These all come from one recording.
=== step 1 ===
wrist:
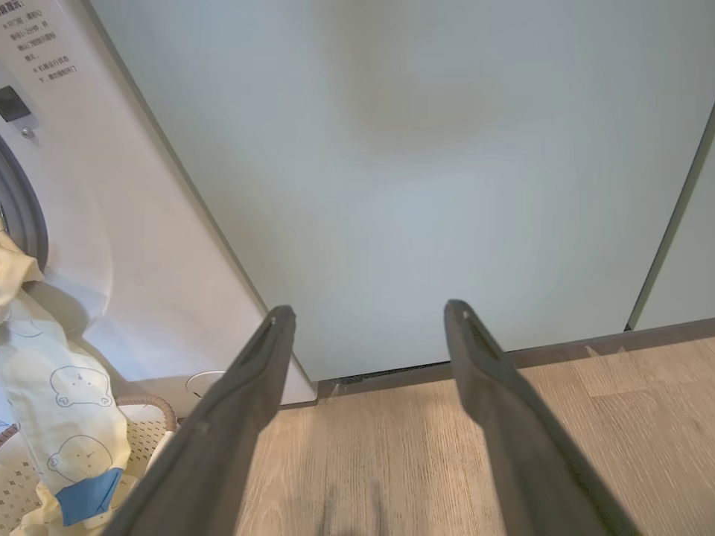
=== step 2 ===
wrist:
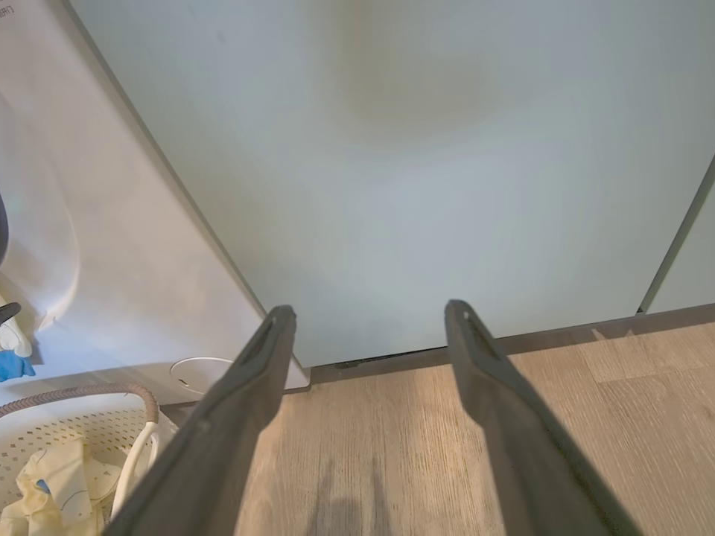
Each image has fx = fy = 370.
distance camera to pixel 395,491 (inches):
16.6
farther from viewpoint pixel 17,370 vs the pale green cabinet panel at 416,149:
pixel 17,370
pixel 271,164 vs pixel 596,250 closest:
pixel 271,164
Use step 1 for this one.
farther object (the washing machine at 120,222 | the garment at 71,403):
garment
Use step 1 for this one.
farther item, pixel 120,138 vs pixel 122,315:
pixel 122,315
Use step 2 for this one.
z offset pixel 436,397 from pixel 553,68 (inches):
10.6
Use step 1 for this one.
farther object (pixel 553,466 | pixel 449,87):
pixel 449,87
